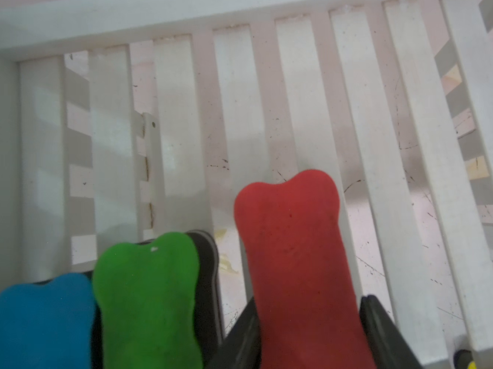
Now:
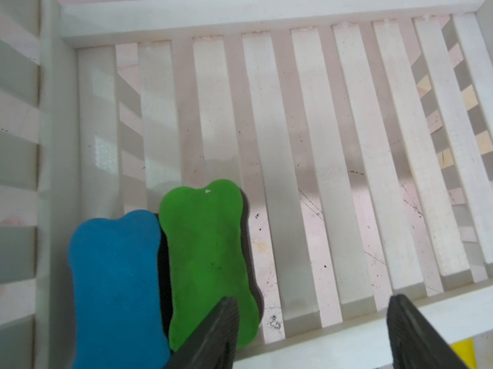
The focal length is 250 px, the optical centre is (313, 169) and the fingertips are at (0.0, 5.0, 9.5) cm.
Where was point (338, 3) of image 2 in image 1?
out of view
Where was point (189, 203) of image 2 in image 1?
[130, 266]
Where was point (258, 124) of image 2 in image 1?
[231, 148]
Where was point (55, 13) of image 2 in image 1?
out of view
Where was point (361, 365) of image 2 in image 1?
out of view
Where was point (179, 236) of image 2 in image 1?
[116, 311]
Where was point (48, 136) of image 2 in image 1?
out of view
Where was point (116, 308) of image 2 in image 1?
out of view
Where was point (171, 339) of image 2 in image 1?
out of view
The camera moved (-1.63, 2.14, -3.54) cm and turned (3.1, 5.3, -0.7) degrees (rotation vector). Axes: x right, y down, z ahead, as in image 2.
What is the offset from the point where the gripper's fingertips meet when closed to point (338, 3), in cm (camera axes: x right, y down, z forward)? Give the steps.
Match in image 1: out of view, so can't triangulate
Depth ≈ 16.4 cm
Right of the camera ≈ 1.7 cm
Down from the camera ≈ -10.2 cm
Offset = (right, down, depth) - fingertips = (1.7, -10.2, 16.4) - (0.0, 5.0, 9.5) = (1.7, -15.2, 6.9) cm
If I closed now, would that point be between the fingertips? no
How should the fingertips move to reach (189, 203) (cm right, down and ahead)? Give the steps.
Match in image 1: (130, 266)
Lens distortion: small
Without the rotation = (130, 266) rotated by (-3.1, -5.3, 0.7) degrees = (85, 288)
Parallax in x = 85 - 189 = -104 px
Pixels from centre = 85 - 313 = -228 px
Depth = (focal length · move right - pixels from centre · move ahead) / parallax = (250 · (-1.63) - (-228) · (-3.54)) / (-104) = (-407.5 - 807.12) / (-104) = -1214.62 / (-104) = 11.7 cm
Right of the camera = (x - centre x) · depth / focal length = (189 - 313) · 11.7 / 250 = -5.8 cm
Down from the camera = (y - centre y) · depth / focal length = (203 - 169) · 11.7 / 250 = 1.6 cm
Offset = (right, down, depth) - fingertips = (-5.8, 1.6, 11.7) - (0.0, 5.0, 9.5) = (-5.8, -3.4, 2.2) cm
If I closed now, would that point be between the fingertips? no
